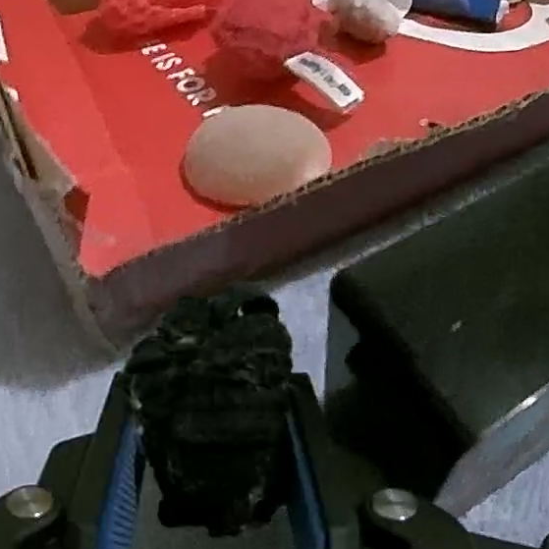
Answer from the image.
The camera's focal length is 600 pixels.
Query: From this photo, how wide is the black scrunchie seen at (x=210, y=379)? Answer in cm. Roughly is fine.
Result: roughly 3 cm
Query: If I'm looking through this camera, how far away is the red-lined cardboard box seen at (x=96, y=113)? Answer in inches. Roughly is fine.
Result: The depth is 9 in.
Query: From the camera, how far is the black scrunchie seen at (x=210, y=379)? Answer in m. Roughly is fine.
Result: Roughly 0.10 m from the viewpoint.
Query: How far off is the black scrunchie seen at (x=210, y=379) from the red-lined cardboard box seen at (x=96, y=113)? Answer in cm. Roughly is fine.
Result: About 16 cm.
